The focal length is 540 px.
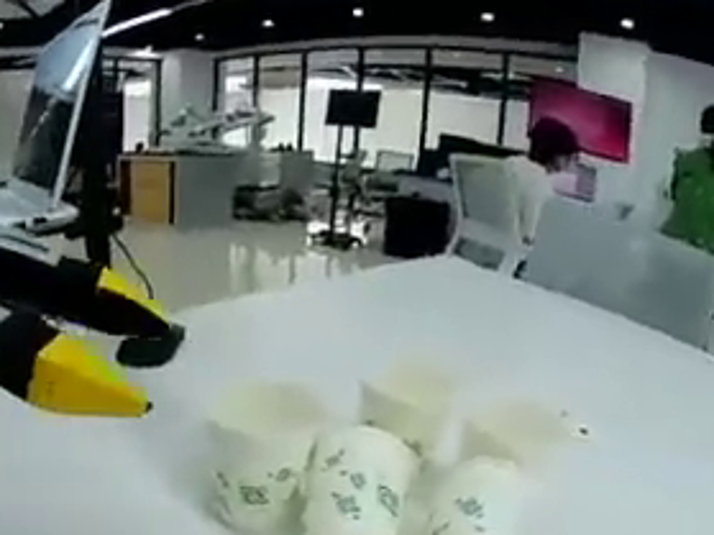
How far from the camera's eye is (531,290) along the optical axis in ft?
3.69

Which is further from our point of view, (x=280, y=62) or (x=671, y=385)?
(x=280, y=62)

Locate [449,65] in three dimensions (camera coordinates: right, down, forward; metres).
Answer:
(1.098, -2.263, 5.688)

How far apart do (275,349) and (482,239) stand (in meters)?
1.93

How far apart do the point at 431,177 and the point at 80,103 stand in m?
4.60

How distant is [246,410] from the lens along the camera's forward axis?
0.32m

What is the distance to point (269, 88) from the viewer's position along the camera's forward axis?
5863 millimetres

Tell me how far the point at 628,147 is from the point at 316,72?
3.96m

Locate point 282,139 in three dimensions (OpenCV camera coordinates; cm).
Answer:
(-77.0, -144.7, 591.6)

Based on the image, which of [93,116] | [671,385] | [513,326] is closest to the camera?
[93,116]

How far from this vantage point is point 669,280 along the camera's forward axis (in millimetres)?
1005

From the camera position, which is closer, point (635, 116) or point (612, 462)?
point (612, 462)

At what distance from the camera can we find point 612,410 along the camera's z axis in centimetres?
59.5

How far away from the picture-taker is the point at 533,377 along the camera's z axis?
0.65 metres

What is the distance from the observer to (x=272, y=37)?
5.84 metres

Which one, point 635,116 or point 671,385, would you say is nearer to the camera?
point 671,385

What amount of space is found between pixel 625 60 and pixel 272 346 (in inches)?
208.39

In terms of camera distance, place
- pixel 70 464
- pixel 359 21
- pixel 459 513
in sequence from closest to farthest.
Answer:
pixel 459 513 → pixel 70 464 → pixel 359 21

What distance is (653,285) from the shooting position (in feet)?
3.35

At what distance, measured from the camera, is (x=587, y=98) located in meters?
2.85

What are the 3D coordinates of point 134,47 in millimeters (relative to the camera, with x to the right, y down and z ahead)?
(-2413, -2729, 5646)

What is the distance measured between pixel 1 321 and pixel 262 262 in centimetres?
400.2

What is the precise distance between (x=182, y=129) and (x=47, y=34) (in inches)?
85.93
